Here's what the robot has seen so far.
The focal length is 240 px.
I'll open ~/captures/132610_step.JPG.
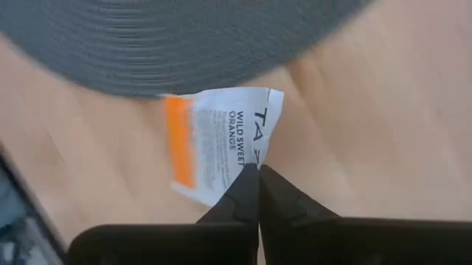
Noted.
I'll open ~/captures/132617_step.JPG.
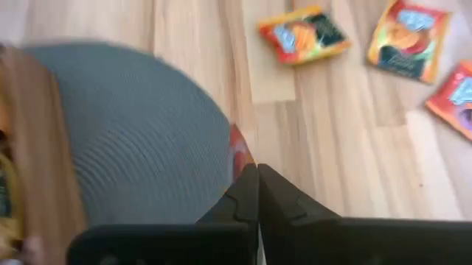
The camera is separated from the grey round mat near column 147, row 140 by 8.4 inches.
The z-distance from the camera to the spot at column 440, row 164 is 8.0 inches.
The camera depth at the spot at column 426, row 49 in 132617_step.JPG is 9.1 inches.
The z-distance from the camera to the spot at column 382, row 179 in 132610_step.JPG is 4.8 inches.
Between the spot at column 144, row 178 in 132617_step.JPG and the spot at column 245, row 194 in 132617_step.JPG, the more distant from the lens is the spot at column 144, row 178 in 132617_step.JPG.
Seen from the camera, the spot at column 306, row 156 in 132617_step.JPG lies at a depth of 8.2 inches.
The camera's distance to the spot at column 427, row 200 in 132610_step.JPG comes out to 4.6 inches.
